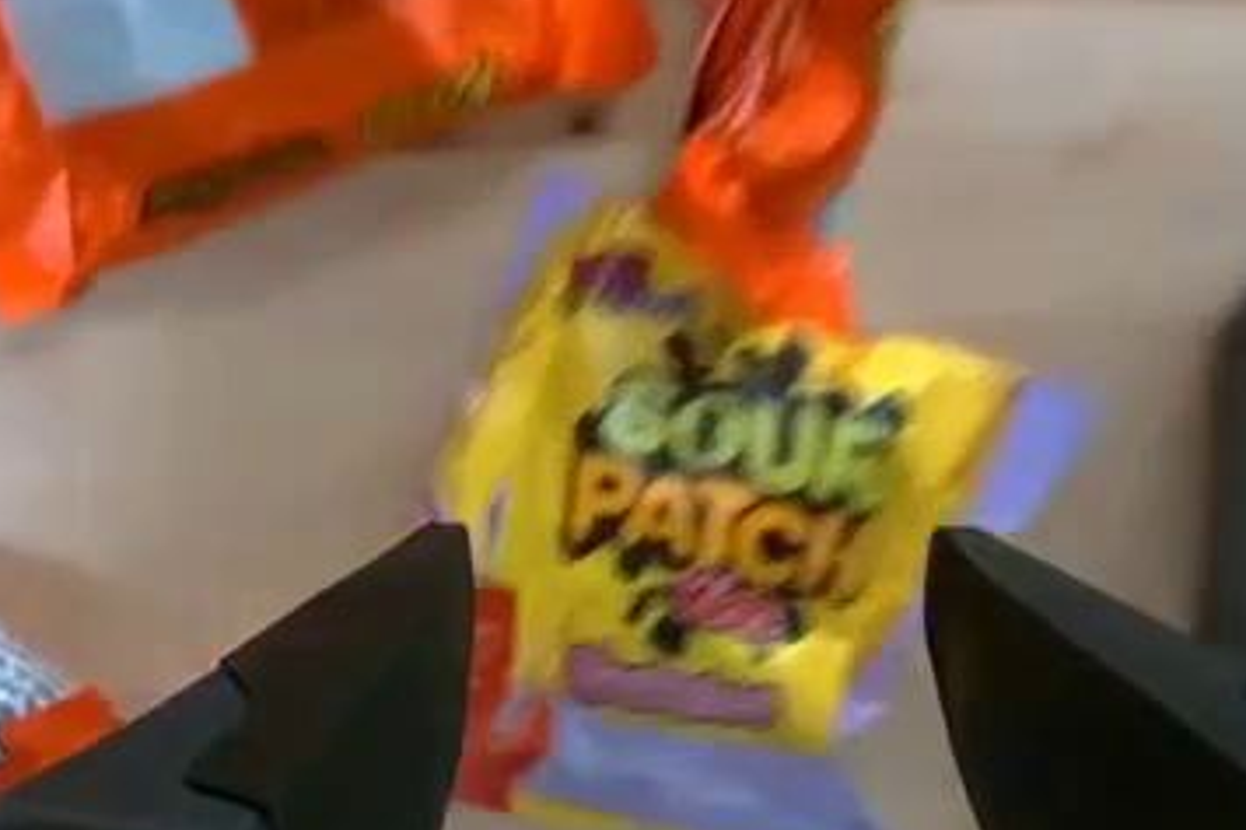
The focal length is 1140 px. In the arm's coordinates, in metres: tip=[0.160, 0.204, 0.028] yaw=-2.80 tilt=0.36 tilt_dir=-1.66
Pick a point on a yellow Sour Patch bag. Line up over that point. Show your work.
Yellow Sour Patch bag: at (708, 471)
Spot straight below the gripper: (665, 546)
Offset right in the picture ≈ 0.005 m
Offset up in the picture ≈ 0.009 m
Picture right, in the arm's axes = (cos(yaw), sin(yaw)) = (cos(-2.80), sin(-2.80)) = (-0.942, -0.335)
Picture up, in the arm's axes = (-sin(yaw), cos(yaw)) = (0.335, -0.942)
Move = offset right × picture right + offset up × picture up = 0.005 × (-0.942, -0.335) + 0.009 × (0.335, -0.942) = (-0.002, -0.010) m
Goal = tip + move = (0.160, 0.204) + (-0.002, -0.010) = (0.158, 0.194) m
Distance to move = √((-0.002)² + (-0.010)²) = 0.010 m
Already lined up (within 0.02 m)? 0.010 < 0.02, so yes
